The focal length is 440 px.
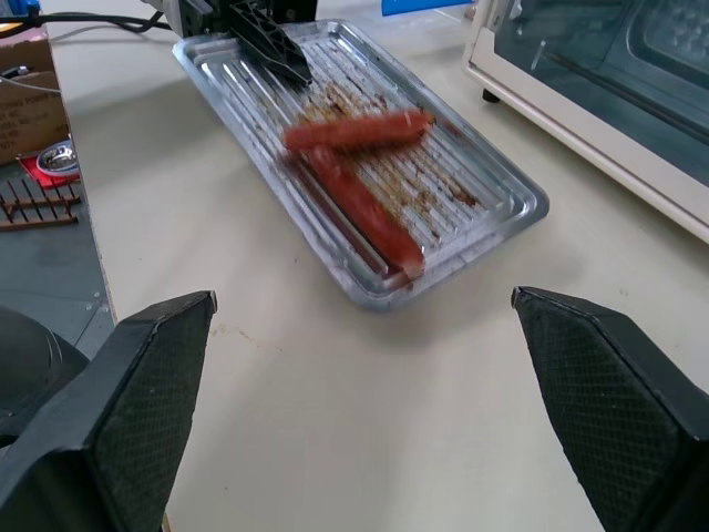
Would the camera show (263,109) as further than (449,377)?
Yes

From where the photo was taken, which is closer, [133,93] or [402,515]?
[402,515]

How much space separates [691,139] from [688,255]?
7.2cm

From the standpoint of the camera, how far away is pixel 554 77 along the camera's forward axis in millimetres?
324

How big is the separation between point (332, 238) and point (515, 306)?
129 mm

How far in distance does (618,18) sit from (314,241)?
0.27 meters

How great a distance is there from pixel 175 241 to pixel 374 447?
15.9cm

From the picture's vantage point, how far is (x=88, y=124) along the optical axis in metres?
0.32

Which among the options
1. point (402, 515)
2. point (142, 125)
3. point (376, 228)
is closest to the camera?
point (402, 515)

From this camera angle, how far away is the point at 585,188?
12.21 inches

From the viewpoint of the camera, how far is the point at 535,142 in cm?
35.2

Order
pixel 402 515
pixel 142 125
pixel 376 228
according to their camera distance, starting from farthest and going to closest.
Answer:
1. pixel 142 125
2. pixel 376 228
3. pixel 402 515

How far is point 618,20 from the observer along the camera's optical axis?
30.0 centimetres

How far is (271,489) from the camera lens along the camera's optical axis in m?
0.16

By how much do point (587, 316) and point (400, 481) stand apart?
119 millimetres

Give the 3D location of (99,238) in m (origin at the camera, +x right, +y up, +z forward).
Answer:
(-0.138, 0.015, 0.241)

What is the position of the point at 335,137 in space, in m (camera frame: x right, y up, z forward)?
(-0.008, 0.077, 0.263)

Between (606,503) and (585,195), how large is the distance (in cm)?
28.1

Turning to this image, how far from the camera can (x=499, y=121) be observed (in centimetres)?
37.3

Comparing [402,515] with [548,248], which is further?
[548,248]

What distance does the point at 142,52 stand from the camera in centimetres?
39.9

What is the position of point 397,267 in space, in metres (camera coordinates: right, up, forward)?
(0.024, -0.001, 0.214)

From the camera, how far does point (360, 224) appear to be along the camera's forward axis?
229 mm
